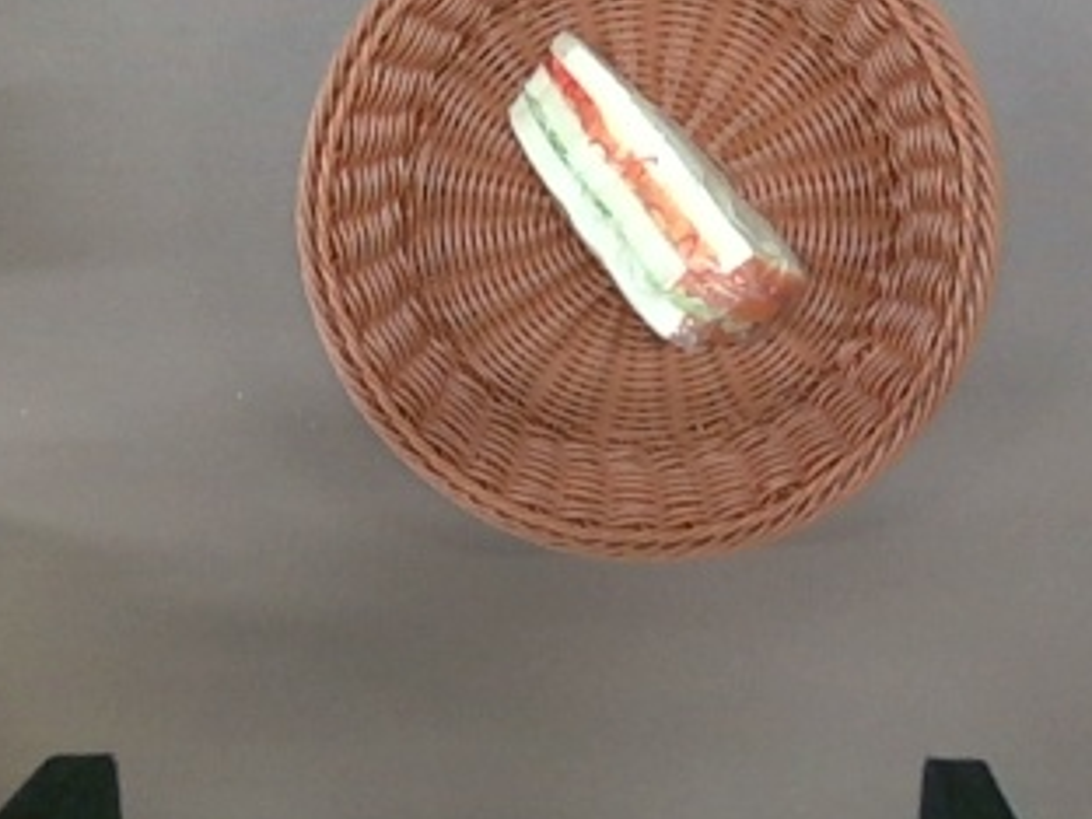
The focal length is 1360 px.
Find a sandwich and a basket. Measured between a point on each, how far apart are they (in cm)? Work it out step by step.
Sandwich: at (652, 194), depth: about 51.8 cm
Basket: at (418, 327), depth: about 61.6 cm
Offset across the image: about 11.6 cm
Depth offset = 61.6 - 51.8 = 9.8 cm
Straight-line distance = sqrt(offset across the image^2 + depth offset^2) = sqrt(11.6^2 + 9.8^2) = 15.2 cm
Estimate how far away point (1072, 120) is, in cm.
61.5
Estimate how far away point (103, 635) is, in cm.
66.5
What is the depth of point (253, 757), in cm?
67.7
